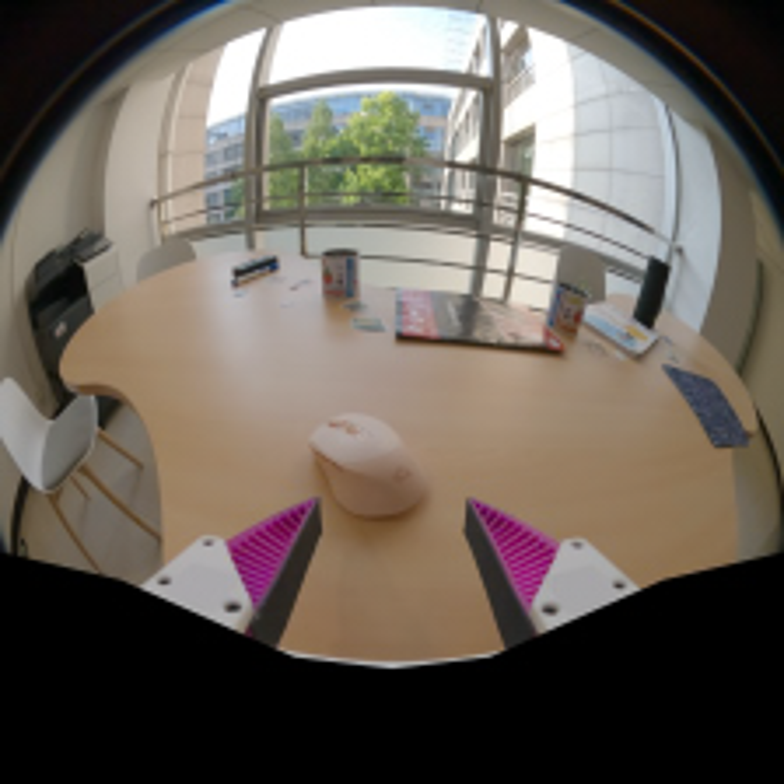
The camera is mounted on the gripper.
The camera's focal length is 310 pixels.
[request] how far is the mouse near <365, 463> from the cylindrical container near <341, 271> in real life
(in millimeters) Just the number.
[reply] 413
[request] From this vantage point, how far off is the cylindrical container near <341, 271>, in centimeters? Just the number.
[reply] 52
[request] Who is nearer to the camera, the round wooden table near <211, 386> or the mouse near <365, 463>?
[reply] mouse
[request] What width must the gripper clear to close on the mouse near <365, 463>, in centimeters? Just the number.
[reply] 7
